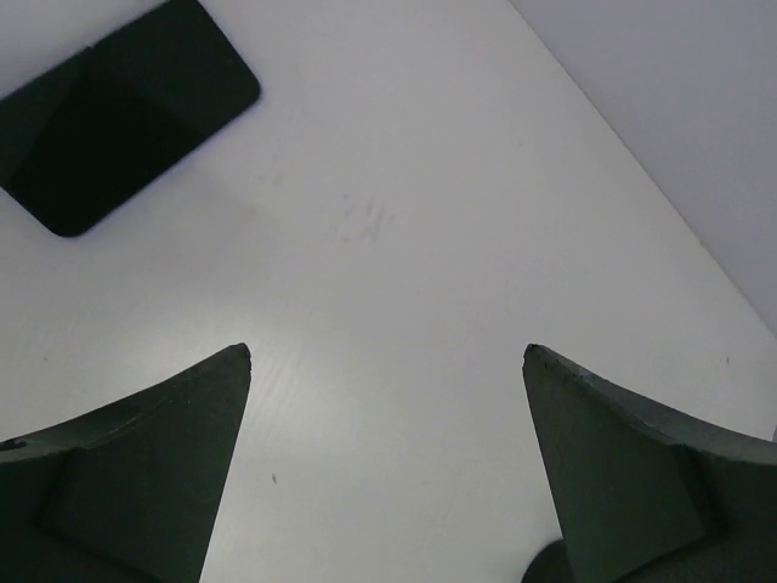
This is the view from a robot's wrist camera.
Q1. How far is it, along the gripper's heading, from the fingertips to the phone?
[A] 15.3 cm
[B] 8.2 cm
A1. A

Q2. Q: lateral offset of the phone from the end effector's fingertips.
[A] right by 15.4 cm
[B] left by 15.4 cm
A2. B

